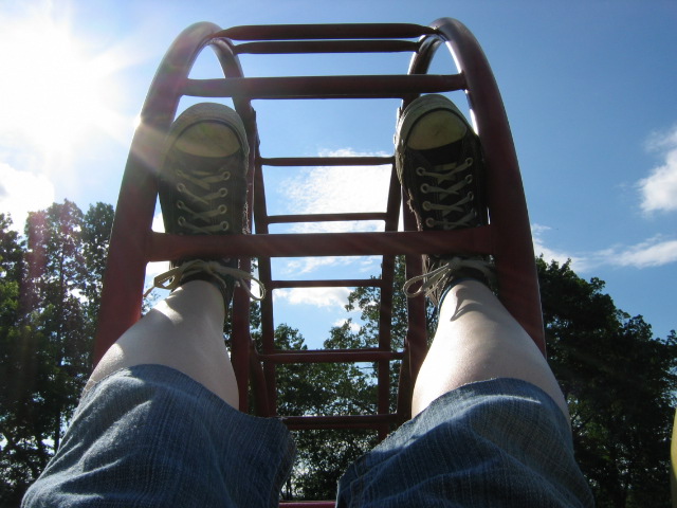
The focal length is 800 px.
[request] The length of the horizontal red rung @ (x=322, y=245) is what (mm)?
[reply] 378
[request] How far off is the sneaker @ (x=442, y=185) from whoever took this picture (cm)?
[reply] 95
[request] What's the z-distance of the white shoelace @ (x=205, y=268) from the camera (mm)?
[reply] 889
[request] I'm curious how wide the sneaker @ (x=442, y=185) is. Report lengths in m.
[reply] 0.09
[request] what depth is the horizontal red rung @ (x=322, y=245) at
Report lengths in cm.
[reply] 89
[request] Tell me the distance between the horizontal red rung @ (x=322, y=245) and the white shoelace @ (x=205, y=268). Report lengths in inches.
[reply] 5
